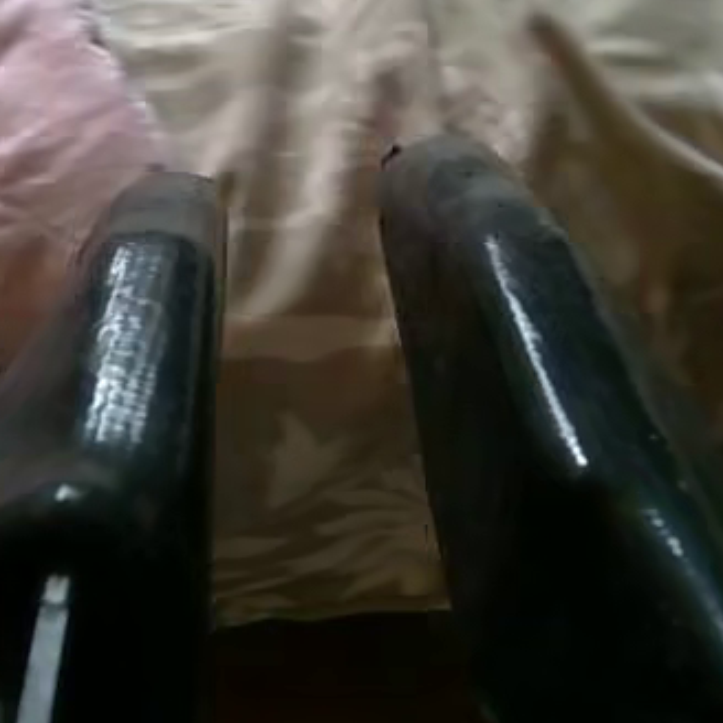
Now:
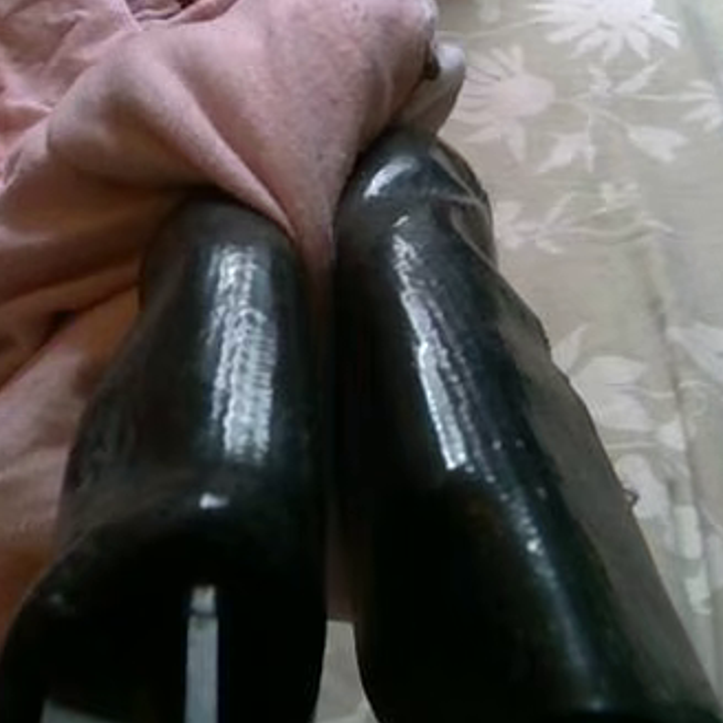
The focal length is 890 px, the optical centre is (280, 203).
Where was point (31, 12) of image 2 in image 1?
out of view
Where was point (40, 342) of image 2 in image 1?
on the gripper
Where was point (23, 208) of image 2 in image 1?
on the gripper
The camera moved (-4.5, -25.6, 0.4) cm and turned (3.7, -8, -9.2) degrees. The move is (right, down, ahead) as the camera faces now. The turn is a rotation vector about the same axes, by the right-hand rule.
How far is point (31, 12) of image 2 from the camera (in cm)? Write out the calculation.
Same point in image 1: out of view, so can't triangulate
Depth by eye ≈ 48.6 cm
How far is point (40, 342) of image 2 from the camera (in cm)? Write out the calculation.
Same point in image 1: it moves with the camera, so can't triangulate
Depth by eye ≈ 11.5 cm
